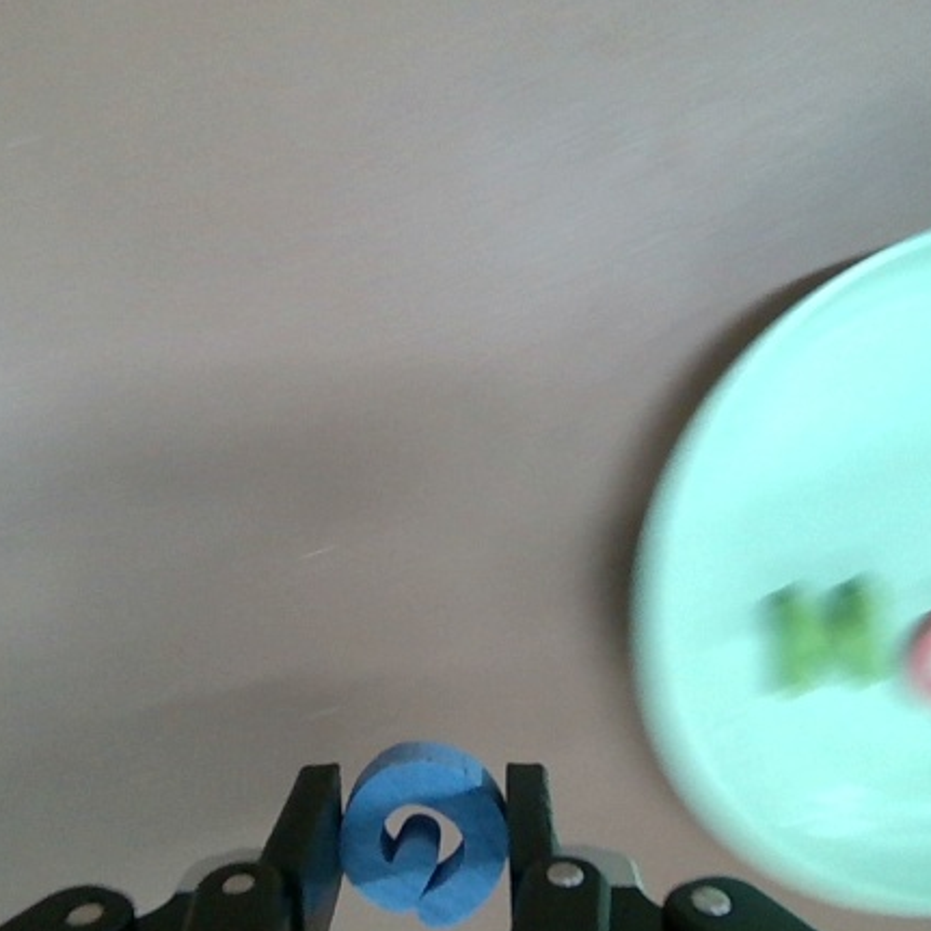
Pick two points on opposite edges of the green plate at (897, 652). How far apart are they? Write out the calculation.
Physical size: about 19.0 cm
Edges: (897, 247), (897, 912)
Apparent size = 912 - 247 = 665 px
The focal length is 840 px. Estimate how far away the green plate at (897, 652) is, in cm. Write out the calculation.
Distance = focal length * physical size / apparent size = 840 * 19.0 / 665 = 24.0 cm
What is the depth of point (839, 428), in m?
0.237
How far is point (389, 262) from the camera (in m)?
0.223
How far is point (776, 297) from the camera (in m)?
0.231
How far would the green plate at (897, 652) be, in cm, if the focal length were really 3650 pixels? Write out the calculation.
Distance = focal length * physical size / apparent size = 3650 * 19.0 / 665 = 104.3 cm
